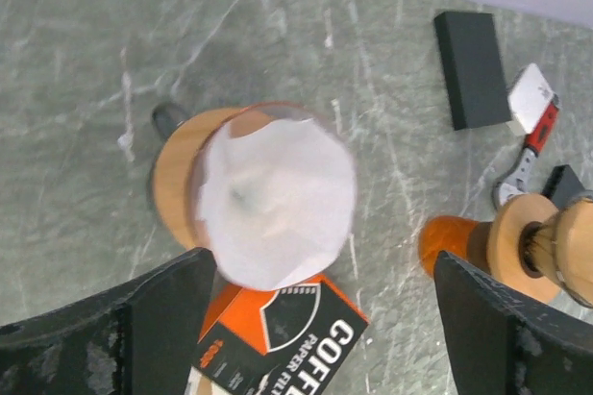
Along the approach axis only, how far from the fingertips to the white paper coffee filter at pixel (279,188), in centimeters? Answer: roughly 8.7 centimeters
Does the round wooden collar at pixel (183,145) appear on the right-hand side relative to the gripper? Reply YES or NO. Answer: NO
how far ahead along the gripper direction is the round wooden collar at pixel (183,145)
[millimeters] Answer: roughly 142 millimeters
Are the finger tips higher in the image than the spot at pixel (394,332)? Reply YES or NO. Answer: YES
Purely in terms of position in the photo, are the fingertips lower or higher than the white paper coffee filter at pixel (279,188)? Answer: lower
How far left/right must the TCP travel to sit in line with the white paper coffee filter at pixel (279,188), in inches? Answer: left by 1.2 inches
